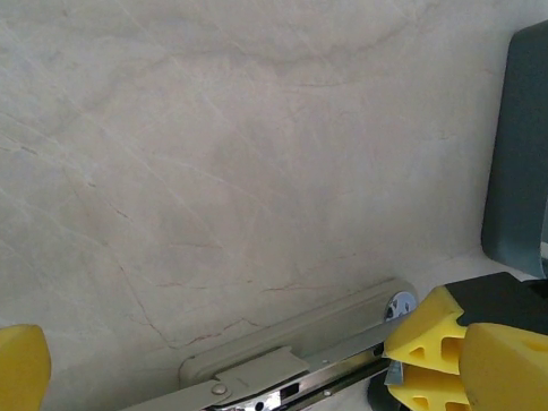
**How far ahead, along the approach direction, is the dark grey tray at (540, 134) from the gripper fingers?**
20.2 cm.

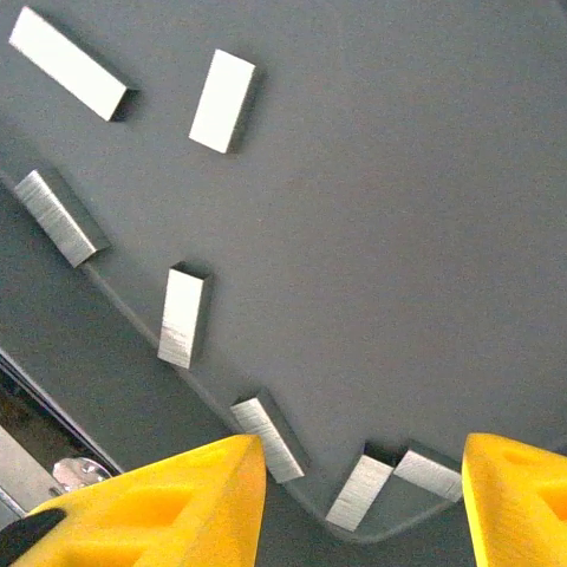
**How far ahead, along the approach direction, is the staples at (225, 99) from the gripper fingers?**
7.2 cm.

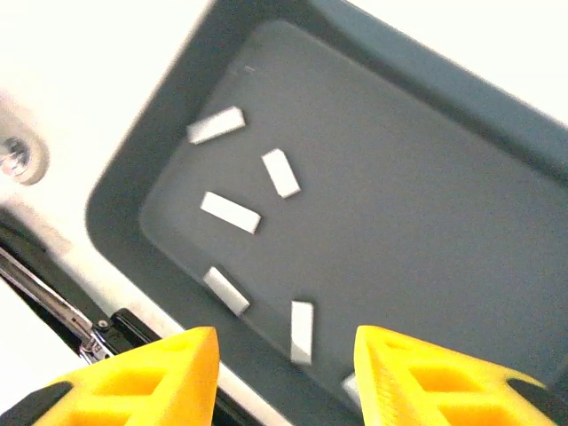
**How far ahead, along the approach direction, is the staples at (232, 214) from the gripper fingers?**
12.4 cm.

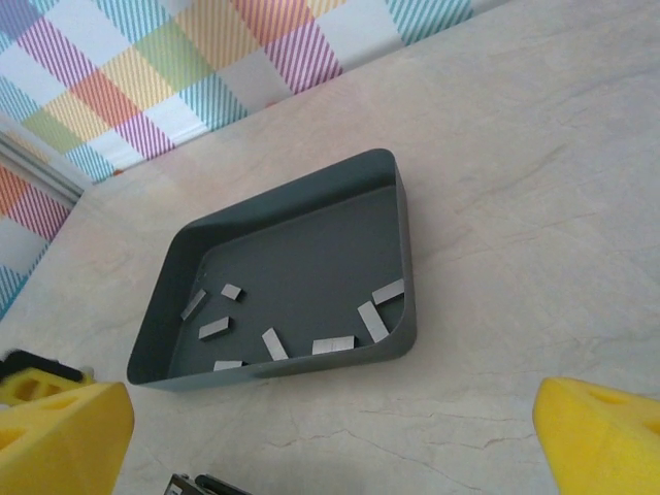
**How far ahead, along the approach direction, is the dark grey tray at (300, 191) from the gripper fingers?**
31.5 cm.

